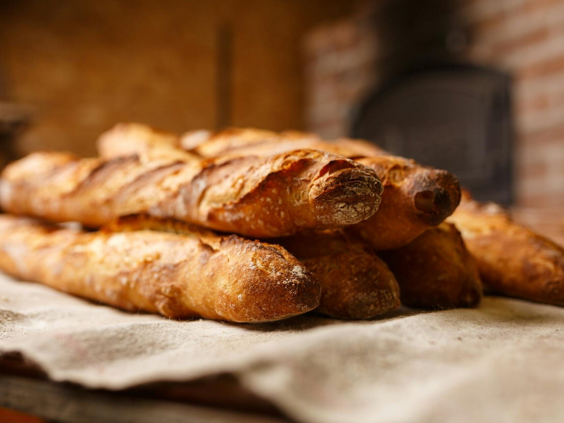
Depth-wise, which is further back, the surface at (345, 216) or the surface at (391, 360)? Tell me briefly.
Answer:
The surface at (345, 216), I'd say.
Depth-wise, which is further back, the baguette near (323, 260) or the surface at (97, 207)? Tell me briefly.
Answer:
The surface at (97, 207), I'd say.
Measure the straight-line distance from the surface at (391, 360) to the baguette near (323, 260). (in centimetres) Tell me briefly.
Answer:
14.3 centimetres or so.
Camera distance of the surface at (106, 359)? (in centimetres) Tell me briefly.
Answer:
Depth: 48.2 centimetres.
